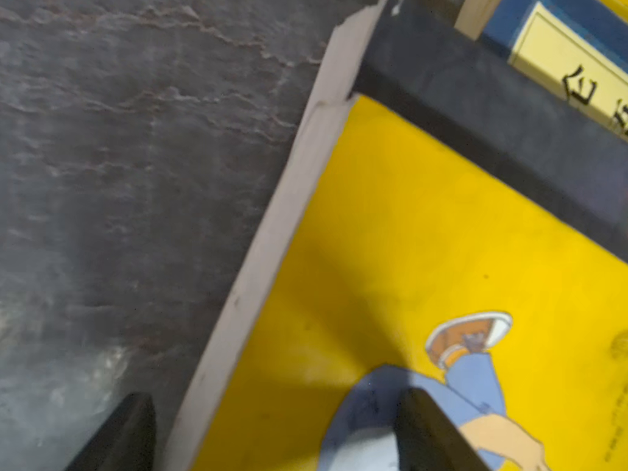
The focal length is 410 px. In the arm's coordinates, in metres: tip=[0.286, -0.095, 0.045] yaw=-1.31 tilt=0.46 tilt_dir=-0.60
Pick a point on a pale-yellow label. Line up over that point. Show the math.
Pale-yellow label: pixel (554, 55)
Spot straight below the gripper: (265, 416)
Offset right in the image ≈ 0.097 m
Offset up in the image ≈ 0.080 m
Image right, in the arm's axes = (cos(yaw), sin(yaw)) = (cos(-1.31), sin(-1.31)) = (0.258, -0.966)
Image up, in the arm's axes = (-sin(yaw), cos(yaw)) = (0.966, 0.258)
Move = offset right × image right + offset up × image up = 0.097 × (0.258, -0.966) + 0.080 × (0.966, 0.258) = (0.102, -0.073) m
New position = tip + move = (0.286, -0.095) + (0.102, -0.073) = (0.388, -0.168) m
Distance to move = √(0.102² + (-0.073)²) = 0.125 m
Lined up to begin with (within 0.02 m)? 0.125 ≥ 0.02, so no
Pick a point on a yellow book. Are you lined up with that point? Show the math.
Yellow book: pixel (623, 413)
Spot straight below the gripper: (265, 416)
Offset right in the image ≈ 0.099 m
Offset up in the image ≈ -0.013 m
Image right, in the arm's axes = (cos(yaw), sin(yaw)) = (cos(-1.31), sin(-1.31)) = (0.258, -0.966)
Image up, in the arm's axes = (-sin(yaw), cos(yaw)) = (0.966, 0.258)
Move = offset right × image right + offset up × image up = 0.099 × (0.258, -0.966) + (-0.013) × (0.966, 0.258) = (0.013, -0.099) m
New position = tip + move = (0.286, -0.095) + (0.013, -0.099) = (0.299, -0.194) m
Distance to move = √(0.013² + (-0.099)²) = 0.100 m
Lined up (within 0.02 m)? 0.100 ≥ 0.02, so no
